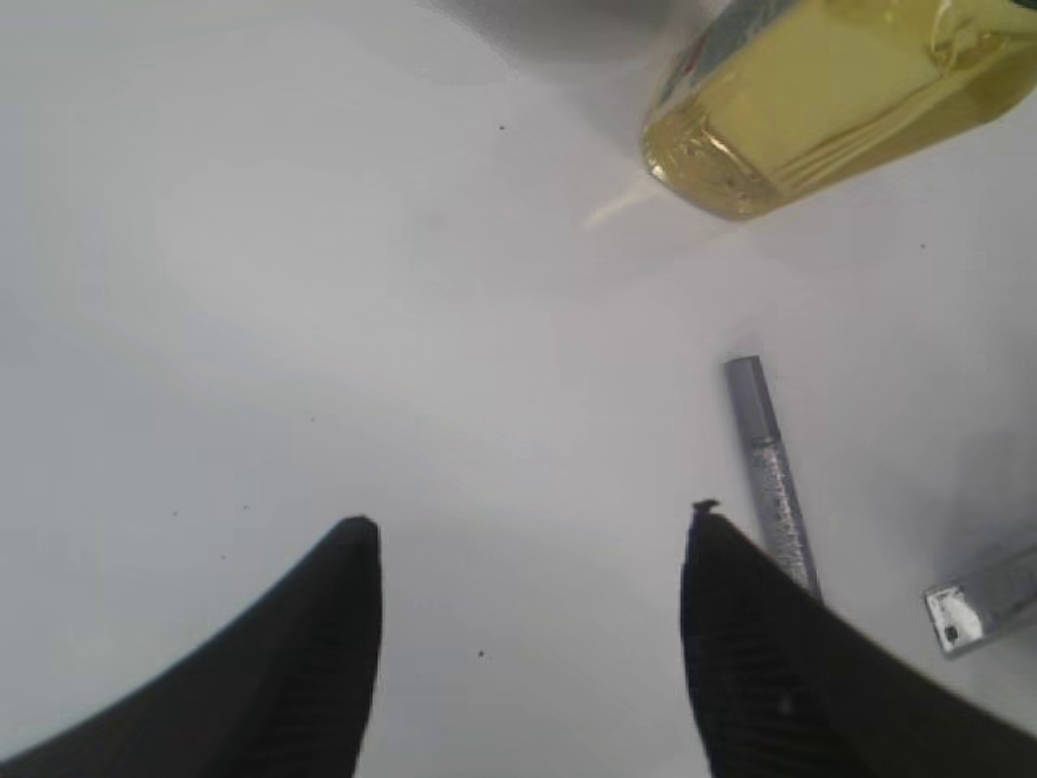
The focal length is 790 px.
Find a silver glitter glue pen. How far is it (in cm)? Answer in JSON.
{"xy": [770, 470], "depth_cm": 29.2}
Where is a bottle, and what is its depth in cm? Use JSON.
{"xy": [810, 98], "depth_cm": 21.8}
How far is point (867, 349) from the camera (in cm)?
31.3
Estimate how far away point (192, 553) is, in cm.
25.4
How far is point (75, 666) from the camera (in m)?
0.244
